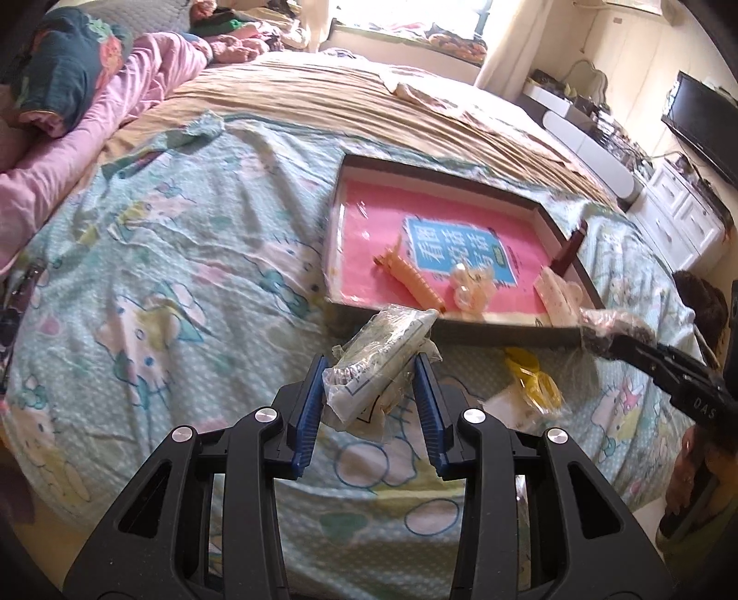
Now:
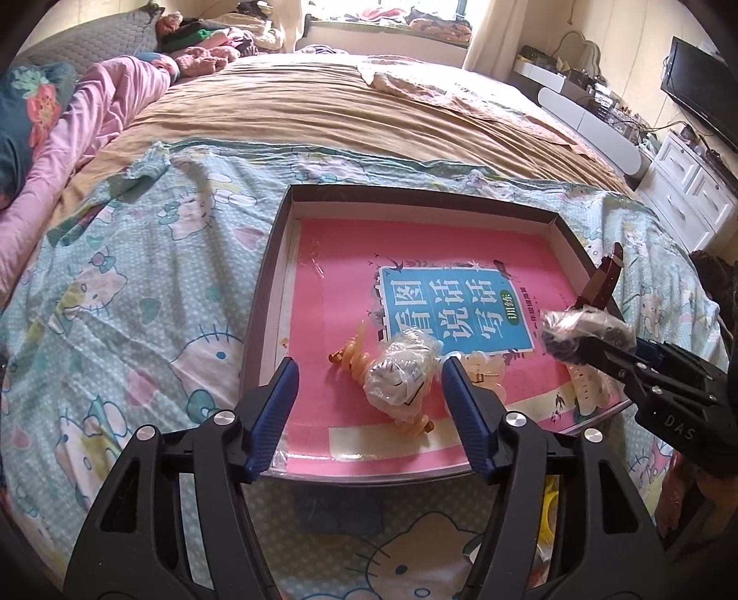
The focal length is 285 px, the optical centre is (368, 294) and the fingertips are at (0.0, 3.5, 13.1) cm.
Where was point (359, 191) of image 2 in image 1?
[394, 166]
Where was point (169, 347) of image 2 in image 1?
[243, 246]
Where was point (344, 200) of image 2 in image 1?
[382, 170]
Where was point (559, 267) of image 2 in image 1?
[538, 242]
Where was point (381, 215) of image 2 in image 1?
[407, 186]
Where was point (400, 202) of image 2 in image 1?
[422, 178]
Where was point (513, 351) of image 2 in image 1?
[501, 282]
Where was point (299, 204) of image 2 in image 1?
[349, 168]
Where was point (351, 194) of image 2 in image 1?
[388, 167]
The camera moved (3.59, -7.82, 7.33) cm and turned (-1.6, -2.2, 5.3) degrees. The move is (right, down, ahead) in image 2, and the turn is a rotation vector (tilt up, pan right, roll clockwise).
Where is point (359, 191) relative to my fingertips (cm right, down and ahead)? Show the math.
Match in image 1: (394, 166)
Lens distortion: too large to triangulate
Depth by eye ≈ 24.8 cm
Right of the camera ≈ -0.8 cm
Down from the camera ≈ -9.4 cm
From the fingertips = (right, down, depth) − fingertips = (-0.8, -9.4, 24.8) − (0.0, 3.5, 13.1) = (-0.8, -12.9, 11.7) cm
Would the fingertips close on that exact spot? no
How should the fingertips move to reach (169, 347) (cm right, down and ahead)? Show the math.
Match in image 1: (243, 246)
Lens distortion: too large to triangulate
Depth by eye ≈ 16.6 cm
Right of the camera ≈ -14.3 cm
Down from the camera ≈ 3.8 cm
From the fingertips = (right, down, depth) − fingertips = (-14.3, 3.8, 16.6) − (0.0, 3.5, 13.1) = (-14.3, 0.3, 3.5) cm
Would the fingertips close on that exact spot? no
